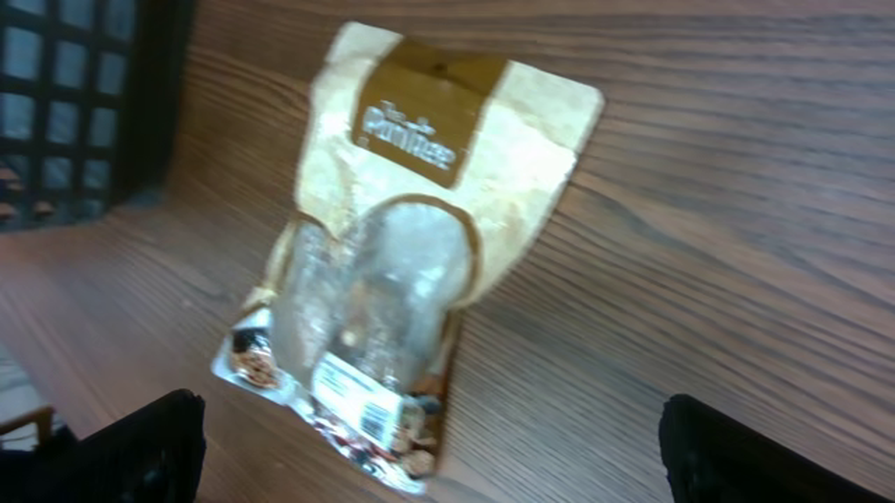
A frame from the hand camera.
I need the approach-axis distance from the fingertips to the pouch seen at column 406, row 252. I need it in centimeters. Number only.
13.2
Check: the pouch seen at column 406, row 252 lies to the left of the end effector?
yes
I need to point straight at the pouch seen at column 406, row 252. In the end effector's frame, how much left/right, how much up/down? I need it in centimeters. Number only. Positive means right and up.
(-1.9, -2.3)
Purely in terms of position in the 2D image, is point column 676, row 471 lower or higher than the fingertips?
lower
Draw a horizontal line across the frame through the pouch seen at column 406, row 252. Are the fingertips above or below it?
below
